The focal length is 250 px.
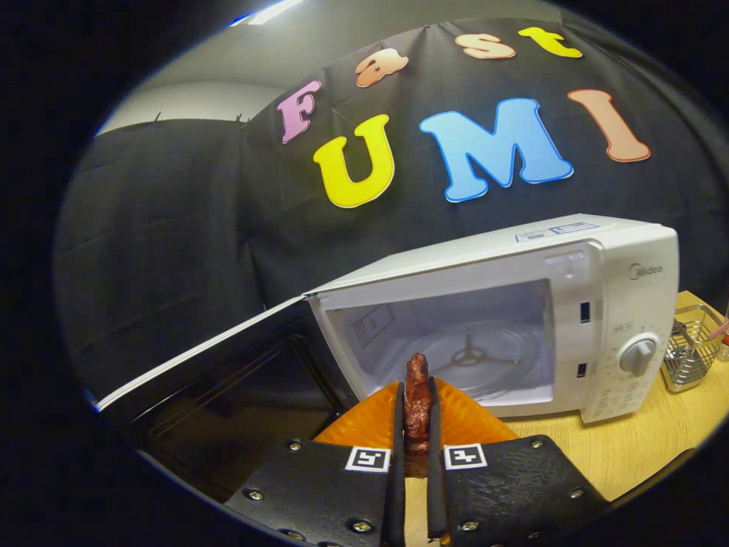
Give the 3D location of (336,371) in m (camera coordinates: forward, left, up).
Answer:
(0.305, 0.043, -0.147)

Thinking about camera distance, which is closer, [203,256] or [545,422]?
[545,422]

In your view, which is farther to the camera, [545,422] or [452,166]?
[452,166]

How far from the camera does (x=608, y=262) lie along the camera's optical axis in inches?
3.91

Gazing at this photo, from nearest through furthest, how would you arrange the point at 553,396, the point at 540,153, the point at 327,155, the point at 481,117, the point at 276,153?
the point at 553,396, the point at 540,153, the point at 481,117, the point at 327,155, the point at 276,153

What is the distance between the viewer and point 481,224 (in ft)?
1.773

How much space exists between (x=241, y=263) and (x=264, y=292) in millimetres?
170

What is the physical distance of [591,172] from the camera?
0.344 m

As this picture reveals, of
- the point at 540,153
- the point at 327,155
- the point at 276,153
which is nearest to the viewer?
the point at 540,153

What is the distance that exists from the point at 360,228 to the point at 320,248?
17.5cm

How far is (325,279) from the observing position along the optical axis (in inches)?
32.86

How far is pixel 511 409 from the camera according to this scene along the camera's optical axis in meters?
0.200

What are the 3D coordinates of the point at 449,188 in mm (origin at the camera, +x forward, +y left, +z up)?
(565, -205, 248)

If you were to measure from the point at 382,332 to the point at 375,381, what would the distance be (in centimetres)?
10.2

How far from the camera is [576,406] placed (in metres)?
0.148

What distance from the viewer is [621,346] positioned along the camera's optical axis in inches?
3.93

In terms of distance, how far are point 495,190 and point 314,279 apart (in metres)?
0.647

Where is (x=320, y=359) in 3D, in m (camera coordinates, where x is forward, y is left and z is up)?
(0.298, 0.060, -0.124)

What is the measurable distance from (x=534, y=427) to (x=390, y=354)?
10.60 inches

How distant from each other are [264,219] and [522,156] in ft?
3.031

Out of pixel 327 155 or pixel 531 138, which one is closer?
pixel 531 138

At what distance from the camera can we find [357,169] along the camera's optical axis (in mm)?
709

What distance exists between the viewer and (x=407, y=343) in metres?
0.448
